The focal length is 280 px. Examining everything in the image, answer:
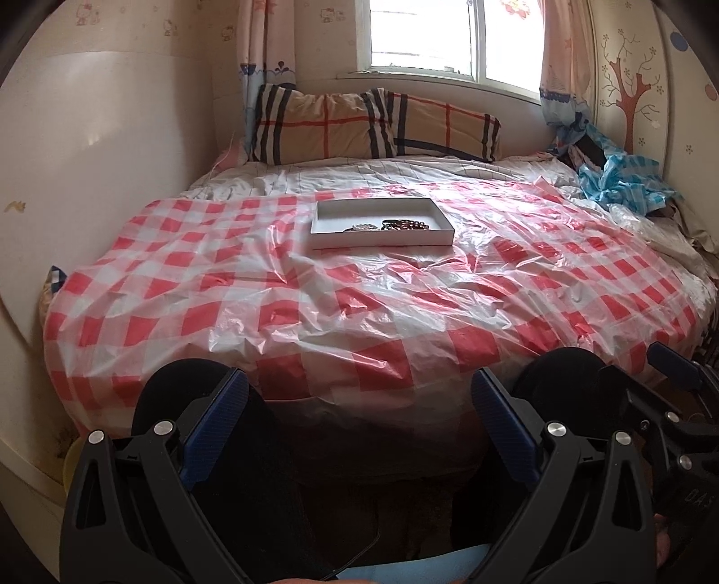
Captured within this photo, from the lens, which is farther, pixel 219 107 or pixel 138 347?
pixel 219 107

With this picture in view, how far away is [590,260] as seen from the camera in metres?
0.46

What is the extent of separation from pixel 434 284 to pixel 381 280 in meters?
0.09

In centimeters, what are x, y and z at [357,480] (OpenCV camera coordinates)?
(-0.1, 33.7, 41.5)

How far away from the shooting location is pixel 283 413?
11.49 inches

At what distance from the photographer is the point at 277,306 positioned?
369mm

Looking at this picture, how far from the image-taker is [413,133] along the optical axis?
1.10 m

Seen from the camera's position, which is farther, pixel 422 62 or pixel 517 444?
pixel 422 62

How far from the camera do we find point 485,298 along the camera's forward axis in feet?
1.24

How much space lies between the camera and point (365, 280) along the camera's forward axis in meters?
0.45

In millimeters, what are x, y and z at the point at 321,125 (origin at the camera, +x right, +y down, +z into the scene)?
(-154, -720, 1028)

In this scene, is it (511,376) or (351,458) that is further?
(351,458)

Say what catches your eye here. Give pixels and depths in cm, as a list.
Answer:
- red-checked plastic sheet (216, 288): 40.0 cm
- shallow white tray (382, 241): 53.6 cm

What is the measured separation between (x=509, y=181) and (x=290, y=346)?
3.451ft

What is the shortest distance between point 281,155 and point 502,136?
116.0 cm

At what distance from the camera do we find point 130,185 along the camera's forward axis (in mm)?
620

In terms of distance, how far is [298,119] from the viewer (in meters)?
1.01

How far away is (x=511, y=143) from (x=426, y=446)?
156.7 centimetres
